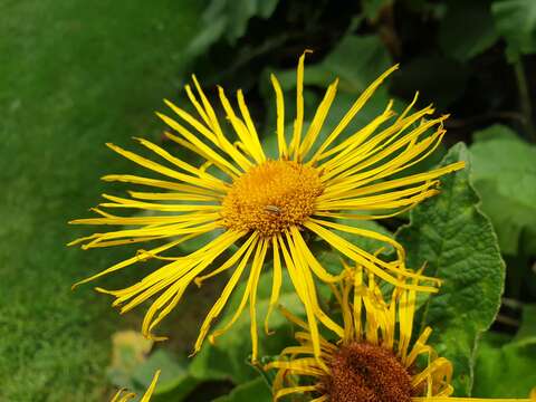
need width of the wilting yellow flower at (266, 201)
A rough figure will do. 3 inches
How far apart are the green leaf at (458, 269) and the wilting yellow flower at (266, 201) in real space, point to point? A rough figure will do. 2 inches
What length does the flower center disc at (271, 197) have? A rough figure will do. 1 inch
